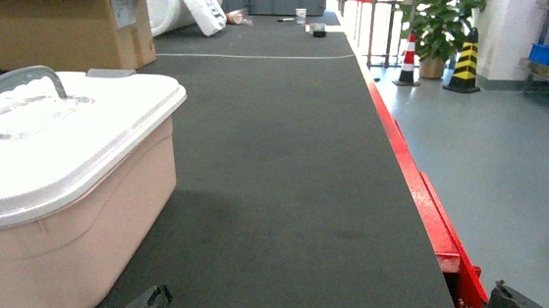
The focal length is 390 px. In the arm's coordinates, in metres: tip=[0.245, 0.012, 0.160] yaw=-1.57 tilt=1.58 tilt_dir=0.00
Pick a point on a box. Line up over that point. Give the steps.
Box: pixel (56, 248)
Where the gripper would land: below the image
Gap right in the image ≈ -0.194 m
Gap up in the image ≈ 0.171 m
Image right, in the arm's axes = (cos(yaw), sin(yaw)) = (cos(-1.57), sin(-1.57)) = (0.001, -1.000)
Image up, in the arm's axes = (-sin(yaw), cos(yaw)) = (1.000, 0.001)
Move = gap right × image right + gap up × image up = -0.194 × (0.001, -1.000) + 0.171 × (1.000, 0.001) = (0.171, 0.194) m
New position = tip + move = (0.245, 0.012) + (0.171, 0.194) = (0.416, 0.206) m
Distance to move = √(0.171² + 0.194²) = 0.259 m
Already lined up (within 0.02 m)? 0.259 ≥ 0.02, so no
